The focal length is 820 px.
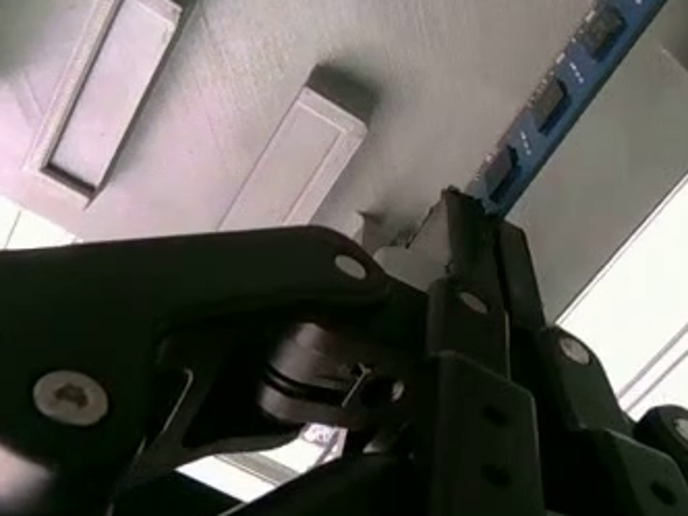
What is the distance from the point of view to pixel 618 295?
223 millimetres

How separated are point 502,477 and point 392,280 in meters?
0.050

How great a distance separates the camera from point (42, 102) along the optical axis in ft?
0.680

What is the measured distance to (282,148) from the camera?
0.196 m

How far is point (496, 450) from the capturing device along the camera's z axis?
88 mm

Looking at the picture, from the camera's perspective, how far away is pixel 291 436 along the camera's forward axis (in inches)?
4.54

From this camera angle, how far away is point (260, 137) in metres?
0.205

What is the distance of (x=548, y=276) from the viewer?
0.218m

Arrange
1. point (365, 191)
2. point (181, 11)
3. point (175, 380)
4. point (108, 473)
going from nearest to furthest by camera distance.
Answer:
point (108, 473) → point (175, 380) → point (181, 11) → point (365, 191)

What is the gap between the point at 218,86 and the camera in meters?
0.200

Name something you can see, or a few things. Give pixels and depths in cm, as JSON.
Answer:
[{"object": "grey holder", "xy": [305, 148], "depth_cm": 19.5}]

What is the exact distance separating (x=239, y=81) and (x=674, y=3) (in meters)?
0.101

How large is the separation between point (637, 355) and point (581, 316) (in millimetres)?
22

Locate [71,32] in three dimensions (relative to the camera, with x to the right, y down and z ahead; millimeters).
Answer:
(-62, -52, 198)

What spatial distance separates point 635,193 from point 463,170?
4.4 centimetres

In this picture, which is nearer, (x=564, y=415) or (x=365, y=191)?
(x=564, y=415)

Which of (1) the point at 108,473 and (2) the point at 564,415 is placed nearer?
(1) the point at 108,473

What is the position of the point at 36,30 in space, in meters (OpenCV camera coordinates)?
(-0.071, -0.052, 0.198)
